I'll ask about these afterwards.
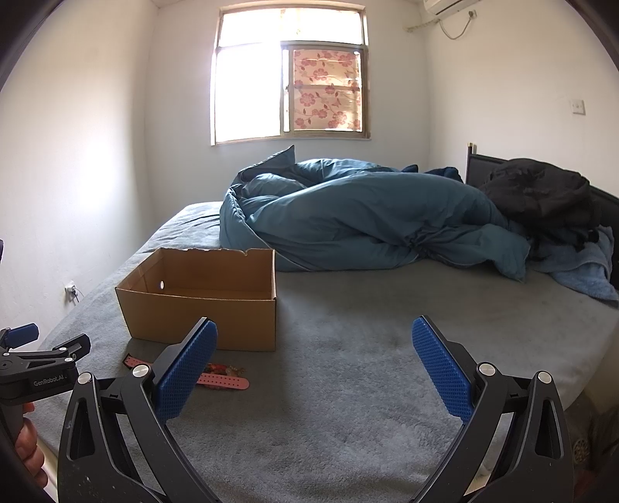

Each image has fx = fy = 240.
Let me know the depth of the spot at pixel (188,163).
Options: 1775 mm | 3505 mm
1775 mm

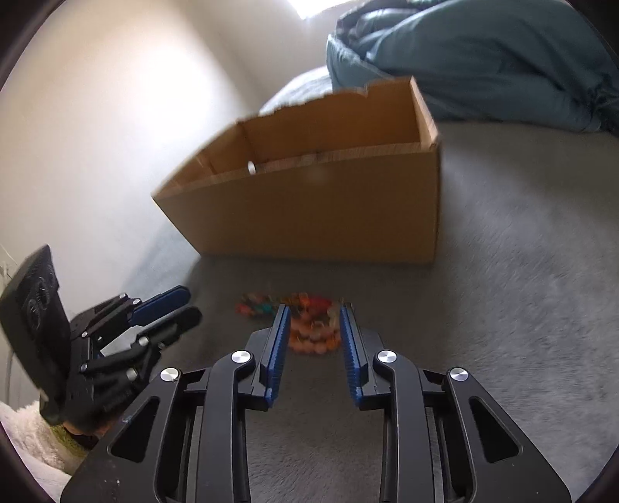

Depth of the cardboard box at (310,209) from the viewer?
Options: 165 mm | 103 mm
165 mm

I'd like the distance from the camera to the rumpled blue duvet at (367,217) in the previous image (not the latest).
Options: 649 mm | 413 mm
649 mm

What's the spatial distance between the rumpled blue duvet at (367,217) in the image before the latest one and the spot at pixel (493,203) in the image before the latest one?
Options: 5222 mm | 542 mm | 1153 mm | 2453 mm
542 mm

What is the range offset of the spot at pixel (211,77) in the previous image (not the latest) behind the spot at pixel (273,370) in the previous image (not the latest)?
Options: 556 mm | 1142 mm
1142 mm

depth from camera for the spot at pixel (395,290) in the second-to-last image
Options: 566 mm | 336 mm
566 mm

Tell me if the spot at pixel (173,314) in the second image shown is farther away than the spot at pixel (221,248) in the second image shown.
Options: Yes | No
No

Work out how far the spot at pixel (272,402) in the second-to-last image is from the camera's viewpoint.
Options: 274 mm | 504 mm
274 mm

